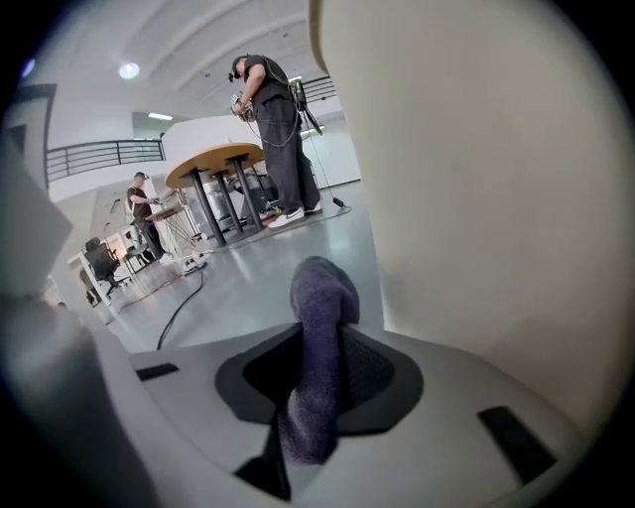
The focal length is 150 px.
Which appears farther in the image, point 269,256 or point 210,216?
point 210,216

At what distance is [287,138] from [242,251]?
0.857 meters

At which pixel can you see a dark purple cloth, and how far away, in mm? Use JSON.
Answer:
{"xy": [318, 298], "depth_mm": 104}

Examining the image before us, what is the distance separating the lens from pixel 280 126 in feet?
2.884

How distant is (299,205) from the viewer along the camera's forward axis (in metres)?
1.176

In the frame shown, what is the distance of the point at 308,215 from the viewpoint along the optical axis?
1357 millimetres

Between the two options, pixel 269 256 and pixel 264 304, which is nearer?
pixel 264 304

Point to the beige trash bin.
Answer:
(476, 199)

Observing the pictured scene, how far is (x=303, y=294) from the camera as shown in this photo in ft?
0.361

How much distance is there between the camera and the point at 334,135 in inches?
182.95

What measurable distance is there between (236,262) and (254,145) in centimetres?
99.8

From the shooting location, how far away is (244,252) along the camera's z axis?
85.3 centimetres

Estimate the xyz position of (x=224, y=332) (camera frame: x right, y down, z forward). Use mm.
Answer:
(-228, 203, 298)

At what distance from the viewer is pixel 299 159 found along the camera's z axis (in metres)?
1.078

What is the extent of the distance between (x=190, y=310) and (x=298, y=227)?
79.0cm

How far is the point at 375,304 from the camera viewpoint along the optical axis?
0.283 metres

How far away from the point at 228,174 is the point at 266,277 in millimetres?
1660

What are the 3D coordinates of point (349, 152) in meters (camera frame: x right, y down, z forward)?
(1.134, -3.553, 4.871)

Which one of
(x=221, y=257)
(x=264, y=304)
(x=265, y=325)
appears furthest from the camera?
(x=221, y=257)
